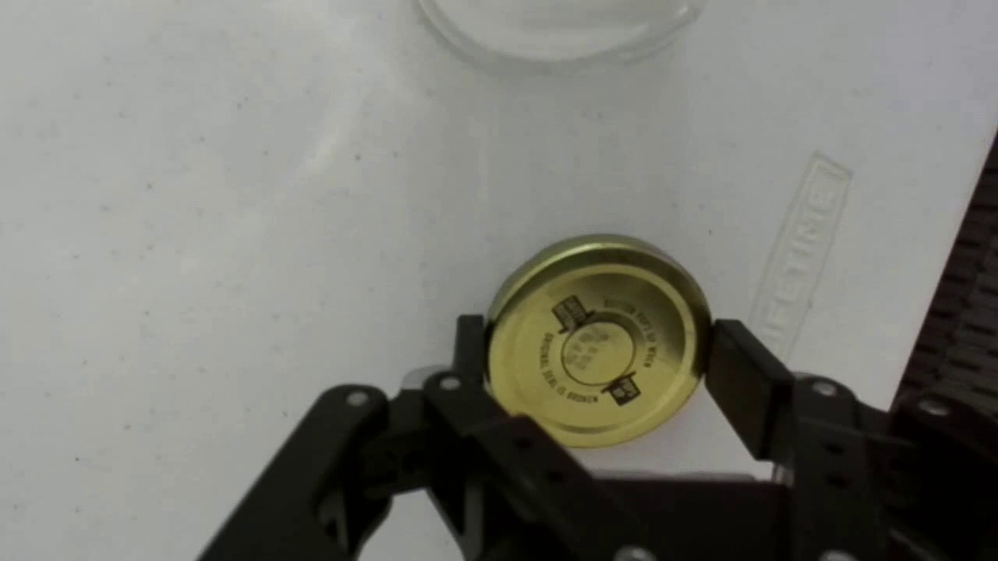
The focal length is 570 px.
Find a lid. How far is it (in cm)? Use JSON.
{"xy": [546, 366], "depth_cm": 16.8}
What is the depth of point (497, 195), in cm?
17.1
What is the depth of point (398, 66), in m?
0.163
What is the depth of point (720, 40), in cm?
17.2
